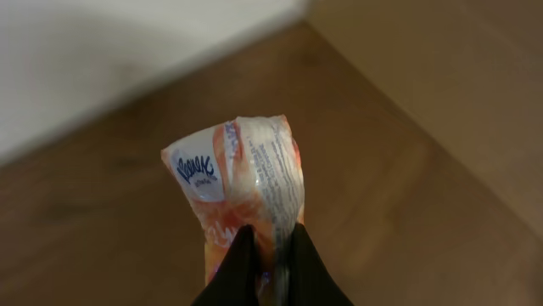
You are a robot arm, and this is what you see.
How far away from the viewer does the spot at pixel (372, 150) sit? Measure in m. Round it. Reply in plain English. Somewhere near 0.41 m.
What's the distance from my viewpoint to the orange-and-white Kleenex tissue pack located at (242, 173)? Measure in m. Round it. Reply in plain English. The camera is 0.08 m from the orange-and-white Kleenex tissue pack located at (242, 173).
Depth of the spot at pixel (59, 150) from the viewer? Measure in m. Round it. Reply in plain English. Looks like 0.31 m.
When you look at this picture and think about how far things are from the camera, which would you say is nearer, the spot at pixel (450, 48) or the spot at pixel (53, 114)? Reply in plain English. I'd say the spot at pixel (53, 114).
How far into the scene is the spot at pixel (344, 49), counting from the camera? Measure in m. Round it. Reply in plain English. I'd say 0.48 m.
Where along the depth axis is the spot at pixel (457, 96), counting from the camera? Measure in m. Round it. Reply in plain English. Roughly 0.40 m.
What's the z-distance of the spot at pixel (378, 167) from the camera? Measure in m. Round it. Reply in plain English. Estimated at 0.40 m.
